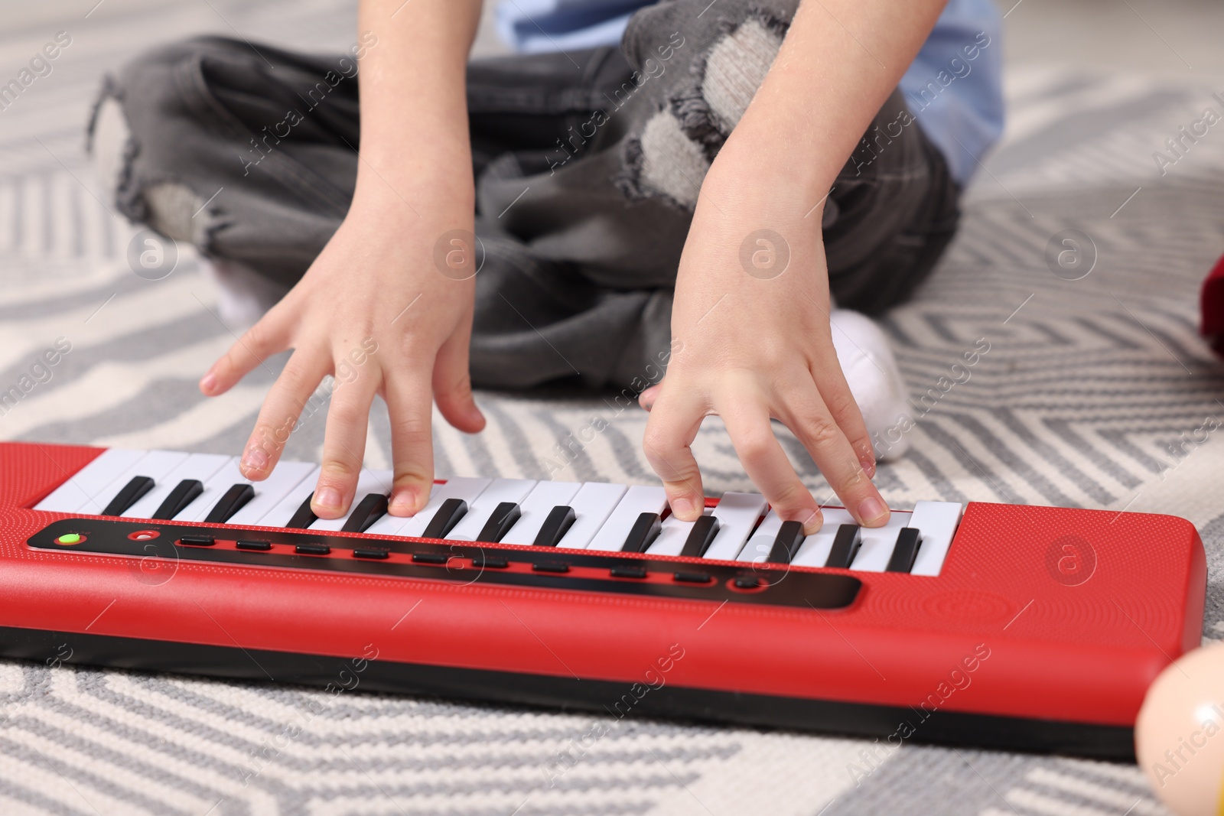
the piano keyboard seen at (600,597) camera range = 66.1cm
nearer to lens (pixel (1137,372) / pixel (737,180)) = Pixel (737,180)
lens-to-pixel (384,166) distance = 82.5cm
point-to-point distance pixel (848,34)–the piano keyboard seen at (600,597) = 27.5cm
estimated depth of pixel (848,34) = 74.9cm
